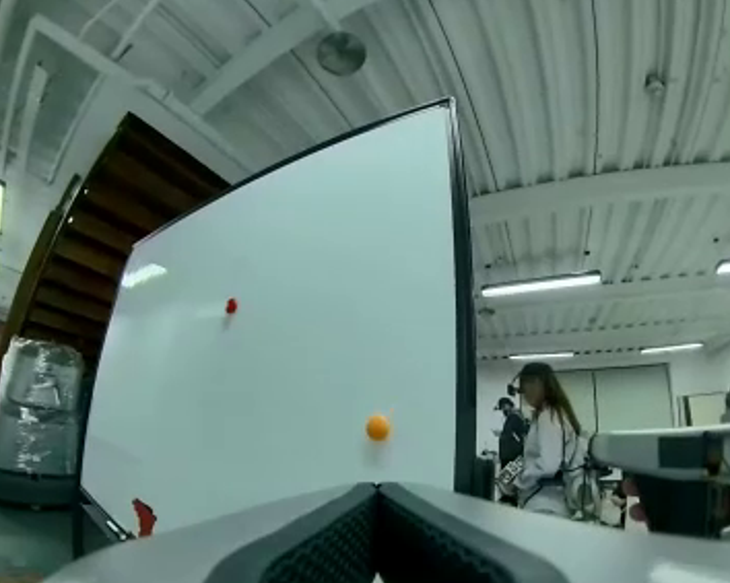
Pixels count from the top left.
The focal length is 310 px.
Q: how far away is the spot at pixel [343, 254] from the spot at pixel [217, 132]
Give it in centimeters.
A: 166.1 centimeters
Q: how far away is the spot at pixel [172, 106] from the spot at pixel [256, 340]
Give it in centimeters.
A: 162.6 centimeters
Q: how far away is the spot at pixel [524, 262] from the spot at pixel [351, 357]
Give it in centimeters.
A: 285.2 centimeters
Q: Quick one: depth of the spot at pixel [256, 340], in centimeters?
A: 48.7 centimeters
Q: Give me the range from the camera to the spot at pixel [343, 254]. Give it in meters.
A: 0.464 meters
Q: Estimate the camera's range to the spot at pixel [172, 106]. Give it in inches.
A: 54.3 inches
